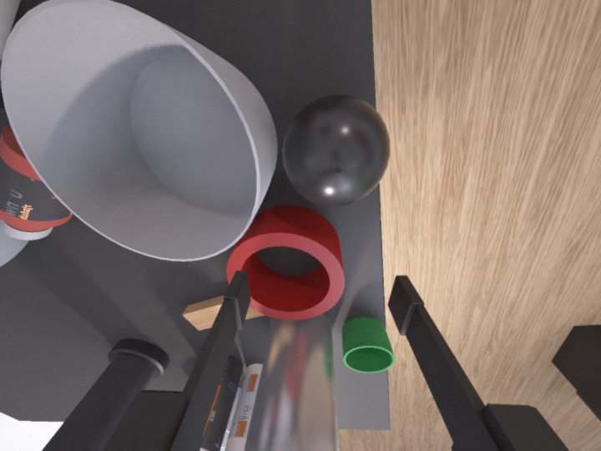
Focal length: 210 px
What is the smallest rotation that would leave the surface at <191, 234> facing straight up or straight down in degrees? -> 88°
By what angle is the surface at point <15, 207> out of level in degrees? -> 15°
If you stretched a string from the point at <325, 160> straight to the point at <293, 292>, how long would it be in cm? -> 15.1 cm
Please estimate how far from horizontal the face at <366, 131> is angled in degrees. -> 39°
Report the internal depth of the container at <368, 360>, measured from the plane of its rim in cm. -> 3.3 cm
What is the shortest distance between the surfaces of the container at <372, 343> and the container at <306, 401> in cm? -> 1.1 cm
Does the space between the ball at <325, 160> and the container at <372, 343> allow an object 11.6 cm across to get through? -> yes
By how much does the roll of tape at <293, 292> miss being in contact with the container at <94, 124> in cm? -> 1.1 cm
